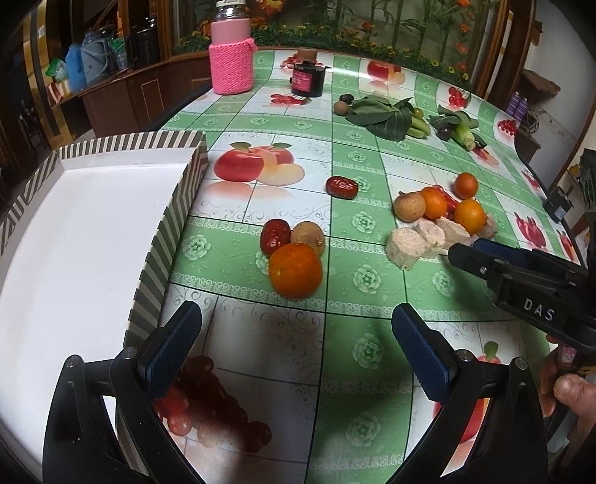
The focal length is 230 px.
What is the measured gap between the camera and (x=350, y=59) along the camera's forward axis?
1.300 feet

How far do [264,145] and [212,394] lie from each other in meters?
0.237

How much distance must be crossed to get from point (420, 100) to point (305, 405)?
0.588m

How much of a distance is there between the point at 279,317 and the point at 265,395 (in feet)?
0.158

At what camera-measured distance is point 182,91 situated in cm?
100.8

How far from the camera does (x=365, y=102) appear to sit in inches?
11.53

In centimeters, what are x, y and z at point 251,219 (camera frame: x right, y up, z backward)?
(-3.6, 1.7, -18.0)

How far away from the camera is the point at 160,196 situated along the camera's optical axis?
179 mm

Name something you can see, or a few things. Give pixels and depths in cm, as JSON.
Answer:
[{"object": "brown longan", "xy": [307, 237], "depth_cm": 14.9}, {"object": "green checked tablecloth", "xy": [359, 373], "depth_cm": 11.7}, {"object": "orange", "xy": [295, 270], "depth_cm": 12.6}, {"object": "red date", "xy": [274, 237], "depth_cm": 15.3}, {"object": "white striped tray", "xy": [173, 221], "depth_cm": 13.8}]

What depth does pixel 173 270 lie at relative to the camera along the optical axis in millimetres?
147

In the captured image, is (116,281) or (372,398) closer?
(372,398)

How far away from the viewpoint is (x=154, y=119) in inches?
10.90

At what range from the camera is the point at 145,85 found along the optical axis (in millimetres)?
859

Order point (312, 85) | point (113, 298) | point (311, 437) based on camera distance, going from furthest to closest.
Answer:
point (312, 85), point (113, 298), point (311, 437)

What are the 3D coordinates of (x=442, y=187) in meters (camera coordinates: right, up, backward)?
(0.170, 0.064, -0.232)

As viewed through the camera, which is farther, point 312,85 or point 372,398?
point 312,85

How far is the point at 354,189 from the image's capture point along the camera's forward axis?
193mm

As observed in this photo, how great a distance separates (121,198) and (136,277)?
0.297ft
